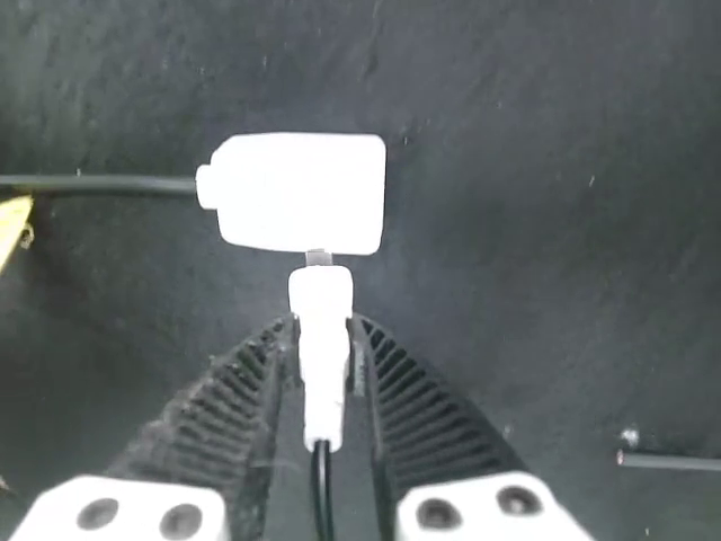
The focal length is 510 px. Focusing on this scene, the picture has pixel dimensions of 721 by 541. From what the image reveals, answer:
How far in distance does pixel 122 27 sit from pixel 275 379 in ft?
0.358

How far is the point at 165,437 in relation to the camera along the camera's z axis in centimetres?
8.6

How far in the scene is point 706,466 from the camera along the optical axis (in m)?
0.218

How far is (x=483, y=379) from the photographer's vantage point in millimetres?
202

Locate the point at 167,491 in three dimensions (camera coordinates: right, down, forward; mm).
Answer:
(-27, 33, 74)

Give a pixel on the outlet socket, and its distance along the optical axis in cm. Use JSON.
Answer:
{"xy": [299, 192], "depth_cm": 14.6}

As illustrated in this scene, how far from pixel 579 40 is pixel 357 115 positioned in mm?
64

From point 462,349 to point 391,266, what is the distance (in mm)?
46

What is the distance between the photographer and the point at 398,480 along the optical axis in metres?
0.079

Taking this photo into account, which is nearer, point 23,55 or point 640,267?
point 23,55

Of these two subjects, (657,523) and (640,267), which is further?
(657,523)

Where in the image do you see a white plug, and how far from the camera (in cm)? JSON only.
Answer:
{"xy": [320, 372], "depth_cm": 11.4}

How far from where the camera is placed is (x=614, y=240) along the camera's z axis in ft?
0.557

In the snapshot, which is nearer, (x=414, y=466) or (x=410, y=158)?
(x=414, y=466)

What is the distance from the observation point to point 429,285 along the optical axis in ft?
0.596

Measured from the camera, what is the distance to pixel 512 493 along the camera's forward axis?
0.254ft

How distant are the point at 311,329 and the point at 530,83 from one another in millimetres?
94

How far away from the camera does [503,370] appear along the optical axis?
199 millimetres

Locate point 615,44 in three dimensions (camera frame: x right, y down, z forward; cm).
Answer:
(7.2, -6.0, 14.0)
